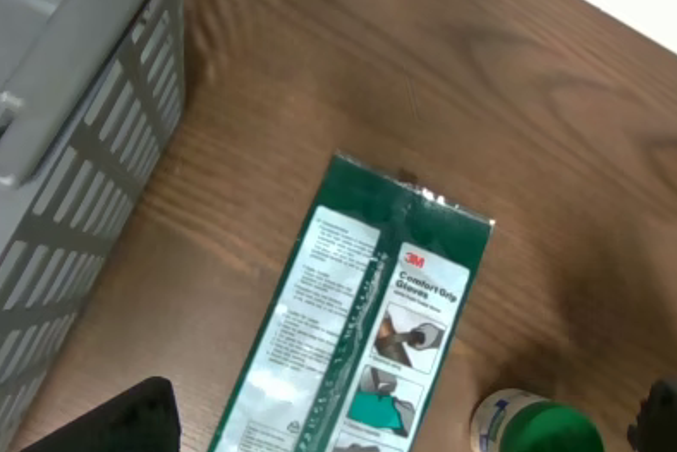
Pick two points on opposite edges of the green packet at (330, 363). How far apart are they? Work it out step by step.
Physical size ≈ 13.6 cm
Edge pixels: (258, 333), (428, 404)
Size in the image = √((428 − 258)² + (404 − 333)²) = 184 px
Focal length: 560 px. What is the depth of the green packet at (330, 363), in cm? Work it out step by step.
Depth = focal length × physical size / size in the image = 560 × 13.6 / 184 = 41.4 cm
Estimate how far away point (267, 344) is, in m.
0.40
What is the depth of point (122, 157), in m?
0.27
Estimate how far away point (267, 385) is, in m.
0.39
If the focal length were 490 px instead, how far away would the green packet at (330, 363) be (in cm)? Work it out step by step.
Depth = focal length × physical size / size in the image = 490 × 13.6 / 184 = 36.2 cm
